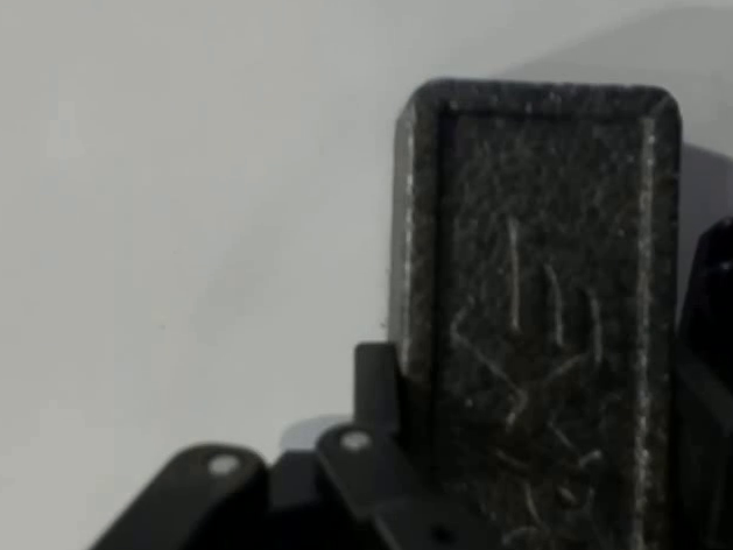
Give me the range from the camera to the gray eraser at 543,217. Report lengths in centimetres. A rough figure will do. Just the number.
15
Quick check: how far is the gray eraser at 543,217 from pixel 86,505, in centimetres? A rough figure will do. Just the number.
11
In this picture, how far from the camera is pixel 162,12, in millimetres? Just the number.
179
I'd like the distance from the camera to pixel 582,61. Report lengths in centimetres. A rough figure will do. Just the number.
19
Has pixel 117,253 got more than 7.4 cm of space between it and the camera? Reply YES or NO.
YES
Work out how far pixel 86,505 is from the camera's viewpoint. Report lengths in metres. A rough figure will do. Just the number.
0.17
